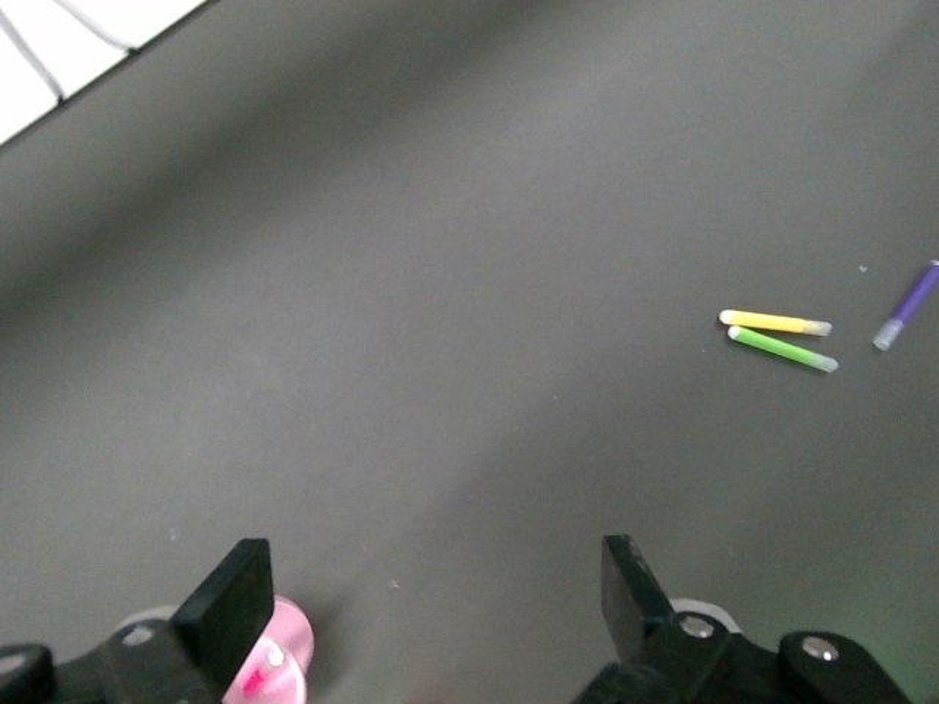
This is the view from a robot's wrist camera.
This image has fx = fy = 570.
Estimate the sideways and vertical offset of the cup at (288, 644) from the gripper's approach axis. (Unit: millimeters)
left 137 millimeters, down 189 millimeters
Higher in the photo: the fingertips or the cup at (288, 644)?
the fingertips
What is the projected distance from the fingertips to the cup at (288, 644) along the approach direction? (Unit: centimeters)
26.8 centimeters
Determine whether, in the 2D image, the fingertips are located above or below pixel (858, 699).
above
